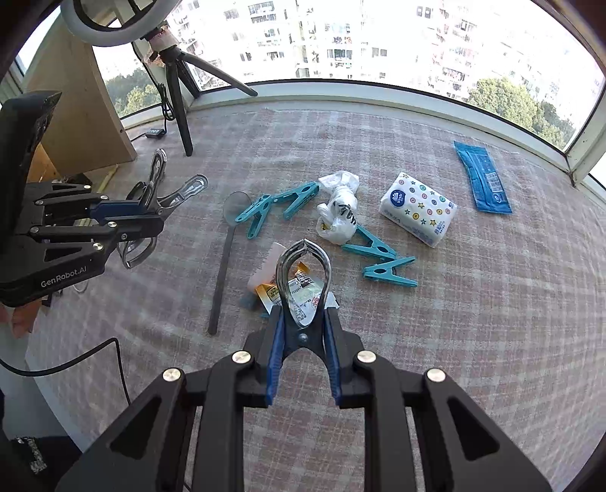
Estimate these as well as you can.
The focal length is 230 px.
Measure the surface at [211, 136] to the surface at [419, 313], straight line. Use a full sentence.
Measured in 3D, the distance from the surface at [211, 136] to the surface at [419, 313] is 15.8 in.
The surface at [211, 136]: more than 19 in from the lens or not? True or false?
False
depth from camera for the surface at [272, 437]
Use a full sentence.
The distance from the camera to the surface at [272, 437] is 6.9 in.
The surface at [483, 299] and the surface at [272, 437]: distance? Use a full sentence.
Taking depth into account, the surface at [483, 299] and the surface at [272, 437] are 10.4 in apart.
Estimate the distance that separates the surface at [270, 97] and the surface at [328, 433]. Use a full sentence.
The straight-line distance between the surface at [270, 97] and the surface at [328, 433] is 19.3 in.
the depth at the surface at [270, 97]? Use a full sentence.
The estimated depth of the surface at [270, 97] from the camera is 13.7 in.
